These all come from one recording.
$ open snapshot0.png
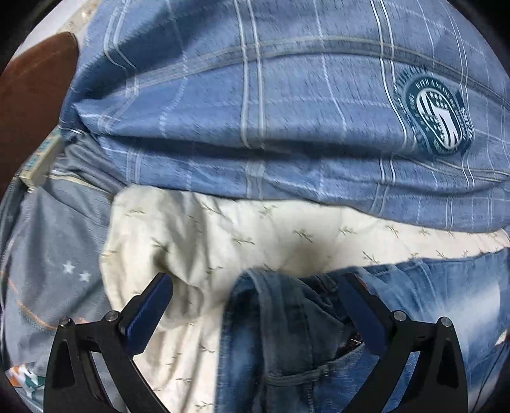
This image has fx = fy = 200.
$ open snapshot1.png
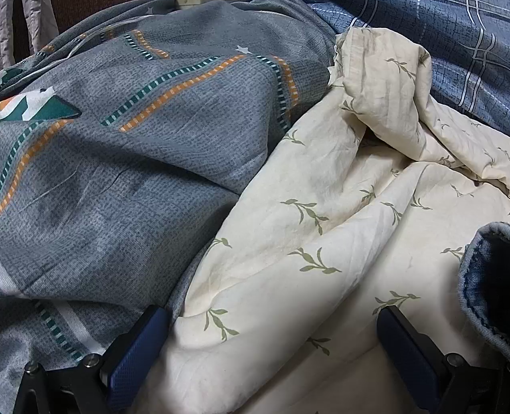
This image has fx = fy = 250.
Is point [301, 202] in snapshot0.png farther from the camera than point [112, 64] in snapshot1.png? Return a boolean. True
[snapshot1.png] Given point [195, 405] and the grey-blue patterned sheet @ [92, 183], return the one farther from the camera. The grey-blue patterned sheet @ [92, 183].
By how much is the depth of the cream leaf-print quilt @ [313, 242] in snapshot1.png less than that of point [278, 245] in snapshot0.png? 11.1 cm.
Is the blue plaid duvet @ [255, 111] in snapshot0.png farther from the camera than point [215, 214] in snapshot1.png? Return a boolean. True
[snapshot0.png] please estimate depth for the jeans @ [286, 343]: About 13.5 cm.
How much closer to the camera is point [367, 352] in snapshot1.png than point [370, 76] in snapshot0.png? 6.5 cm.
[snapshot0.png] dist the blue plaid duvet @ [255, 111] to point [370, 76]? About 14.4 cm.
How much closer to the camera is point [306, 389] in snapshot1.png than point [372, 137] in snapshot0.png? 8.5 cm.
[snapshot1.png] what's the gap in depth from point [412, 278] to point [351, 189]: About 2.9 cm.
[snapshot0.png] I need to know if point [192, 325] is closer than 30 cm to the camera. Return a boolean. True
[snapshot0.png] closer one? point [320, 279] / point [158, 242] Point [158, 242].
